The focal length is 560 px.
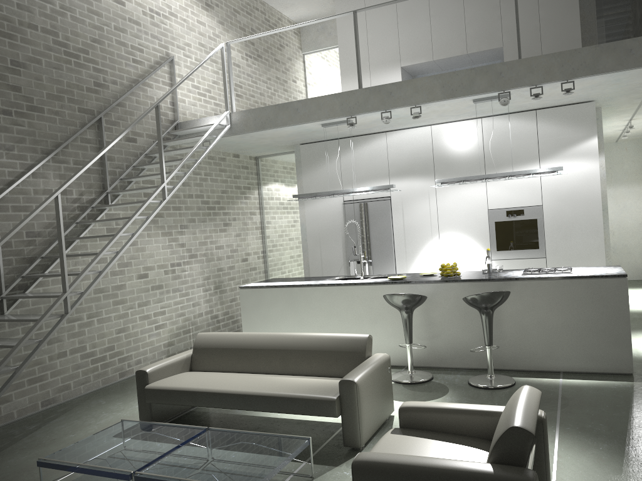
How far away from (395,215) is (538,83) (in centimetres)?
289

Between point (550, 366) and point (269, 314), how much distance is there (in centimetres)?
328

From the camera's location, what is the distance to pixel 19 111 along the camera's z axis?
5667 millimetres

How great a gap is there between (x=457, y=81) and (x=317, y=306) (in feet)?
10.1

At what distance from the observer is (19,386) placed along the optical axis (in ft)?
18.0

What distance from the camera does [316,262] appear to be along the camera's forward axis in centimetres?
878

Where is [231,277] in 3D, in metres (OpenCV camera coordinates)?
(-1.45, 0.60, 8.95)

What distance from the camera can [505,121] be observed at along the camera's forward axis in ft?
24.6

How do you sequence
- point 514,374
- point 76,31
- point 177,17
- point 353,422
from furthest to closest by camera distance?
point 177,17 > point 76,31 > point 514,374 > point 353,422

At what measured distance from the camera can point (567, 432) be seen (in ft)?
13.5

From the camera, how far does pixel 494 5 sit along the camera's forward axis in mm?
9491

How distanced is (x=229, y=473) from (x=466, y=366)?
3.46 m

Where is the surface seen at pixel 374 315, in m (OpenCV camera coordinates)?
(0.62, 0.87, 6.41)

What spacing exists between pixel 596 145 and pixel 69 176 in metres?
6.38

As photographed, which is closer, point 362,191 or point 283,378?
point 283,378

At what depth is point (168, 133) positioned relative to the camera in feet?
25.5

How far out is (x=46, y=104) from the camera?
235 inches

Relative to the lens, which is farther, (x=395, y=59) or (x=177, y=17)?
(x=395, y=59)

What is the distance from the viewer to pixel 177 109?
786cm

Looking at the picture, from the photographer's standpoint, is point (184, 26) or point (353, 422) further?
point (184, 26)

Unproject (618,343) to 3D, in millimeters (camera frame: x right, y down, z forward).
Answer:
(2884, 1000, 5391)

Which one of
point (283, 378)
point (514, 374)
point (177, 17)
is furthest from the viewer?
point (177, 17)

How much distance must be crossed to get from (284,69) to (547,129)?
223 inches
